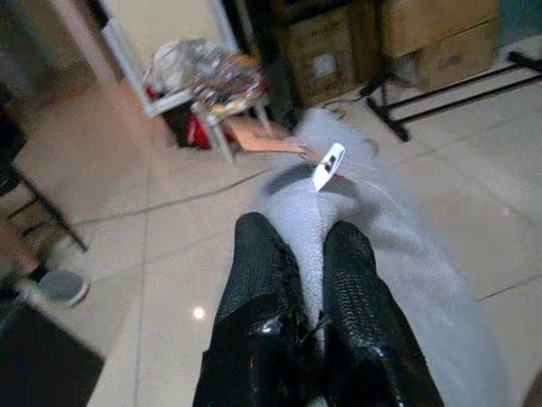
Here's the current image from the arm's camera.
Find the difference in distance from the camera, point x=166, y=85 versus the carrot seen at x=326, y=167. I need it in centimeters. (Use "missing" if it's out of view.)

missing

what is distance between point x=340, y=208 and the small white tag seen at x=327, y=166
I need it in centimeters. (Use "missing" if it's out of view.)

1.9 cm.

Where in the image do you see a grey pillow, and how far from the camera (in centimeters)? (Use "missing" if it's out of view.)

x=372, y=222, 10.9 cm

